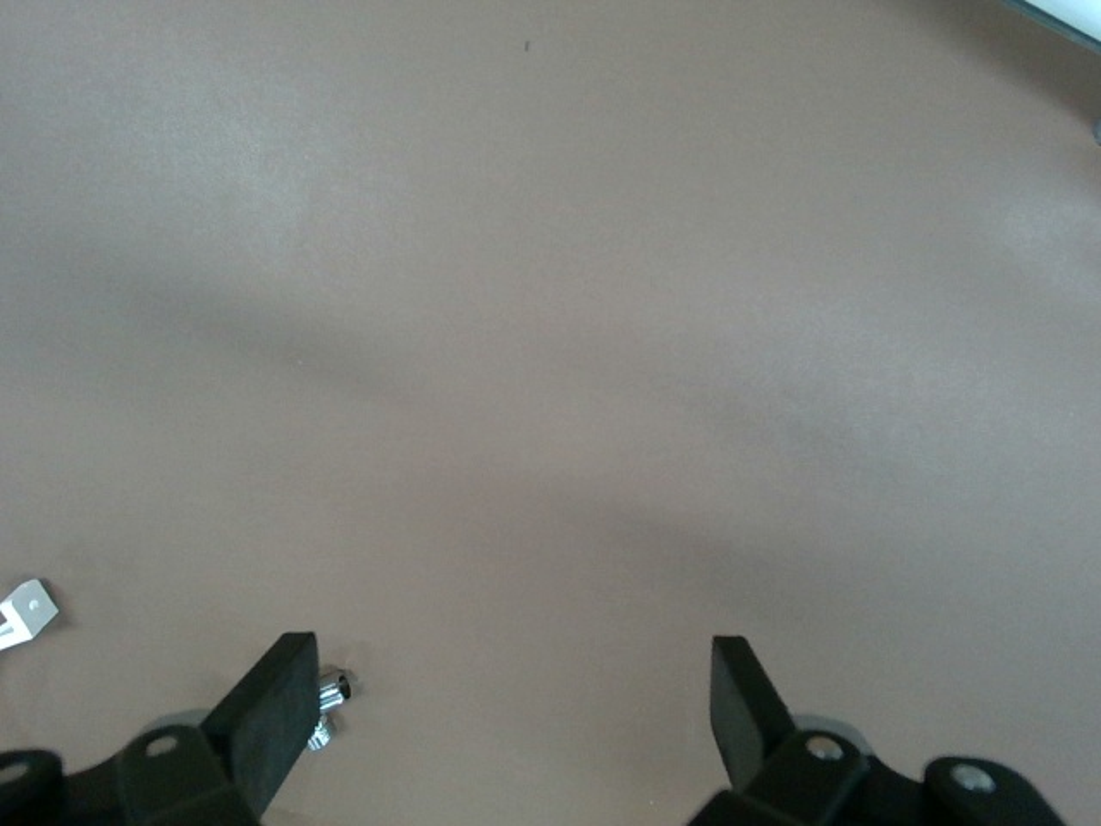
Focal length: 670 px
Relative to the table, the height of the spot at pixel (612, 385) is 0cm.
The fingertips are 22cm off the table.
